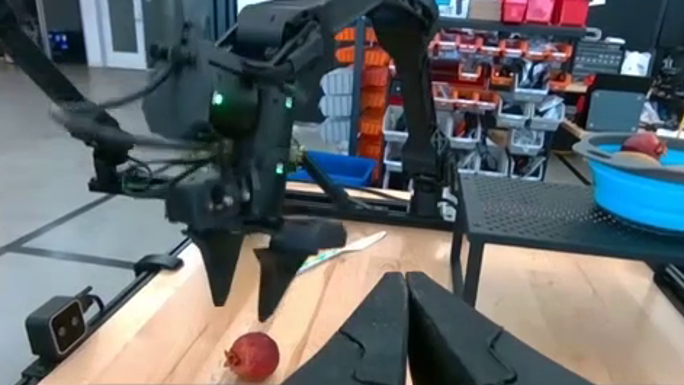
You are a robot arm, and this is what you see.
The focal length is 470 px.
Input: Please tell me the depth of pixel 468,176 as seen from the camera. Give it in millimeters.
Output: Depth: 675 millimeters.
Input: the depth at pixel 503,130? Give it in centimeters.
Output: 239.1 centimeters.
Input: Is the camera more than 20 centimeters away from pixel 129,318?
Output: yes
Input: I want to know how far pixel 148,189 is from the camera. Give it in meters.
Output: About 0.897 meters from the camera.
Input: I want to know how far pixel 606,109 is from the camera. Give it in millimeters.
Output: 2196 millimeters or so.
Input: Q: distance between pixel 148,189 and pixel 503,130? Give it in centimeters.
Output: It's about 193.9 centimeters.
